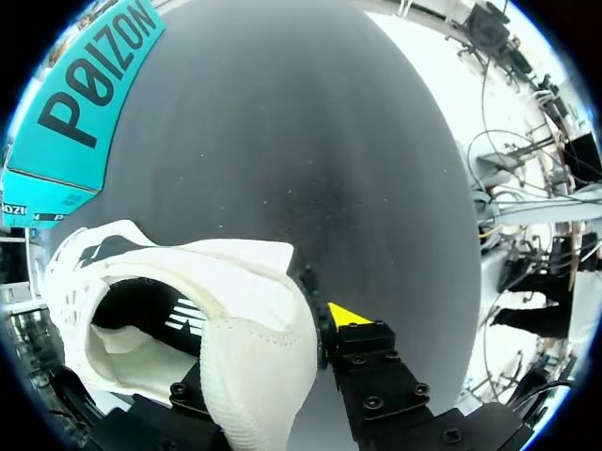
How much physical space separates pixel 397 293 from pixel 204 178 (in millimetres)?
178

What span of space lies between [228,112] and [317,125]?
0.080m

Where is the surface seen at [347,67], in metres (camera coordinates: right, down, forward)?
(0.046, -0.167, 0.147)

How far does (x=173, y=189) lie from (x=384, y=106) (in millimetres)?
201

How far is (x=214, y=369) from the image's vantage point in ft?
0.163

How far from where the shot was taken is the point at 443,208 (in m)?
0.142

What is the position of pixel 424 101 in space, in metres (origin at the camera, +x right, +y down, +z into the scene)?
(0.129, -0.137, 0.147)

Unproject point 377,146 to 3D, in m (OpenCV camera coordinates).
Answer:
(0.061, -0.069, 0.143)

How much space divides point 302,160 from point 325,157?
0.059 feet

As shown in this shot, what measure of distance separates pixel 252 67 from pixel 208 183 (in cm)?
13.2

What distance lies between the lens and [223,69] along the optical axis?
14.6 centimetres

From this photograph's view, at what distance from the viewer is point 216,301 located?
63mm

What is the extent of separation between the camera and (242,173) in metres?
0.141

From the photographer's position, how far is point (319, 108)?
0.144 m

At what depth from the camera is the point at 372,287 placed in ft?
0.454

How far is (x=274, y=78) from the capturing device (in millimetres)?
145

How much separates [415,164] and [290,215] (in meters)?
0.114

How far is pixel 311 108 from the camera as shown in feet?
0.472
